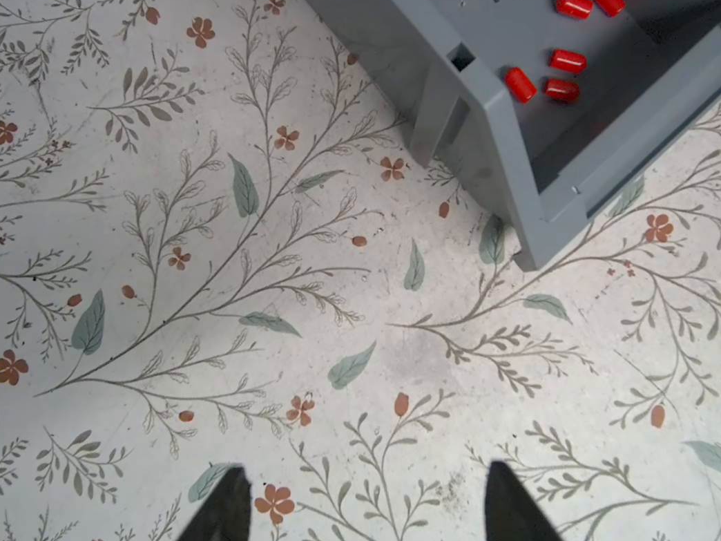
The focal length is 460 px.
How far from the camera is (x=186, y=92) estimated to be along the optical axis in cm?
26.3

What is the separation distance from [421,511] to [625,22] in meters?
0.273

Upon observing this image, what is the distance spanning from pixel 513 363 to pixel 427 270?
6.4cm

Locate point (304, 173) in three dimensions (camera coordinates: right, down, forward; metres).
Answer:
(-0.031, -0.052, 0.260)

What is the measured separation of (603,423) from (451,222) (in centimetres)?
12.6

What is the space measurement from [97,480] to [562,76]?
32.9 centimetres

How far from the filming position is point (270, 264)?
0.260m

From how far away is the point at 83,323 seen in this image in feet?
0.864

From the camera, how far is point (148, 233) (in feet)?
0.861

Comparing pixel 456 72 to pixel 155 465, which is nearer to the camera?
pixel 456 72

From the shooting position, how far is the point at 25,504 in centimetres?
26.3

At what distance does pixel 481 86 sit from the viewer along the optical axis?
0.142 metres

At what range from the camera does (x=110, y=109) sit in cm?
26.5

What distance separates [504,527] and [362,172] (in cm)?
19.9

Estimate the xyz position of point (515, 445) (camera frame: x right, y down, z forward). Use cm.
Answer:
(8.1, 8.4, 25.3)

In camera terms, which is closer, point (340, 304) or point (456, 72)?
point (456, 72)

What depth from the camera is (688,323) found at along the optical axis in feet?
0.822

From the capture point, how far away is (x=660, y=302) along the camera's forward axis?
0.251m

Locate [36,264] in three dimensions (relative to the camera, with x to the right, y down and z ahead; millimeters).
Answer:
(-185, -4, 265)

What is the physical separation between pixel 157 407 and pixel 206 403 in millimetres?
28
